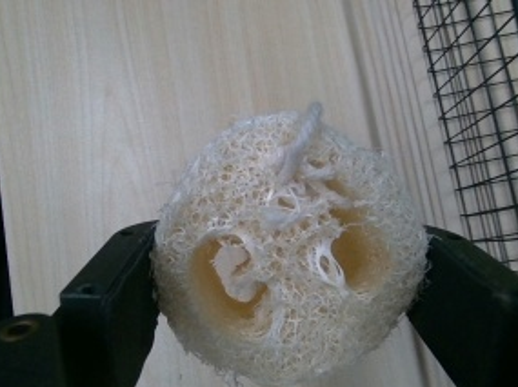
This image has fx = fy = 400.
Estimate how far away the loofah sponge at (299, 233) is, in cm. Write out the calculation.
Physical size ≈ 5.6 cm
Edges: (202, 361), (365, 149)
Size in the image = √((365 - 202)² + (361 - 149)²) = 267 px
Distance from the camera = focal length × physical size / size in the image = 400 × 5.6 / 267 = 8.4 cm
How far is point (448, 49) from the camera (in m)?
0.212
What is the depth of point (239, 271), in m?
0.081
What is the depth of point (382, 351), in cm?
20.1
